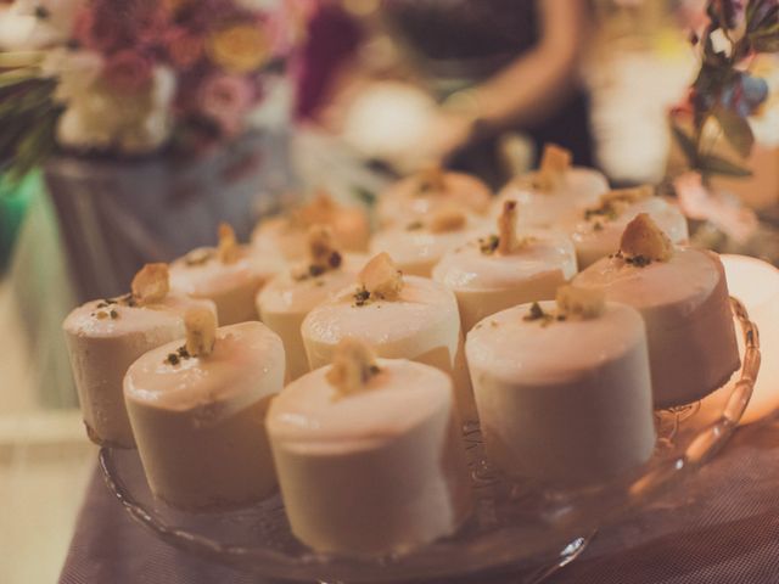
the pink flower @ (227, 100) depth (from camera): 112 centimeters
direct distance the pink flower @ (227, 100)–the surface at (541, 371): 51 centimeters
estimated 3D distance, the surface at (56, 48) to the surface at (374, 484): 49 centimeters
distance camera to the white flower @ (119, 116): 107 centimeters
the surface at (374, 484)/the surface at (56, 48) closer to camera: the surface at (374, 484)
